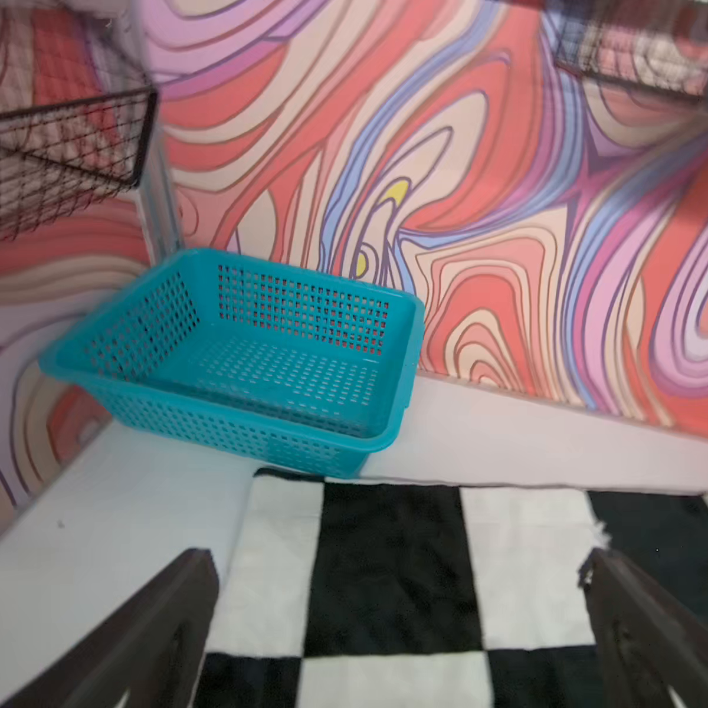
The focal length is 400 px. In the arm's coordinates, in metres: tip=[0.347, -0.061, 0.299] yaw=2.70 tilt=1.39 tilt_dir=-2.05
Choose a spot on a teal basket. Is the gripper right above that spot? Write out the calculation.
Teal basket: at (220, 423)
Spot straight below the gripper: below the picture
Error right in the picture ≈ -0.124 m
Error up in the picture ≈ 0.219 m
Picture right, in the arm's axes = (cos(yaw), sin(yaw)) = (cos(2.70), sin(2.70)) = (-0.904, 0.427)
Picture up, in the arm's axes = (-sin(yaw), cos(yaw)) = (-0.427, -0.904)
Move = error right × picture right + error up × picture up = -0.124 × (-0.904, 0.427) + 0.219 × (-0.427, -0.904) = (0.019, -0.251) m
New position = tip + move = (0.347, -0.061) + (0.019, -0.251) = (0.366, -0.312) m
Length of the move = √(0.019² + (-0.251)²) = 0.252 m
Lined up (within 0.02 m)? 0.252 ≥ 0.02, so no
